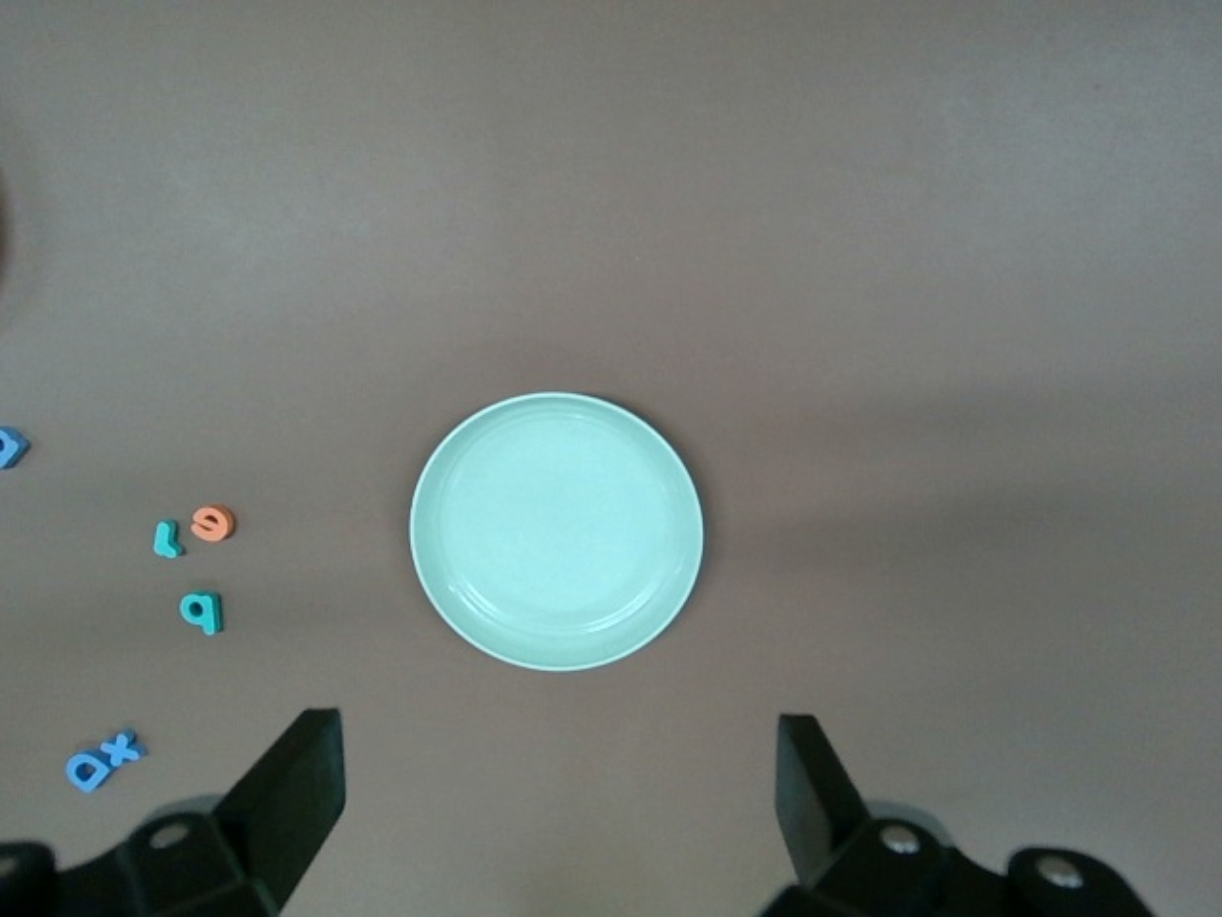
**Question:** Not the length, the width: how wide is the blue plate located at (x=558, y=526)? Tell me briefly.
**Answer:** The width across the blue plate located at (x=558, y=526) works out to 198 mm.

